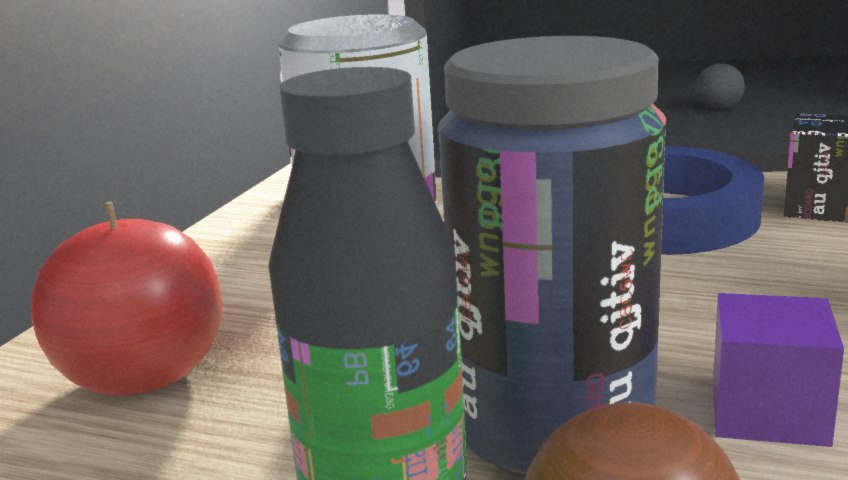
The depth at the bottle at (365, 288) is 8 inches.
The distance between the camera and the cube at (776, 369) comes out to 12 inches.
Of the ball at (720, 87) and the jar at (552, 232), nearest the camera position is the jar.
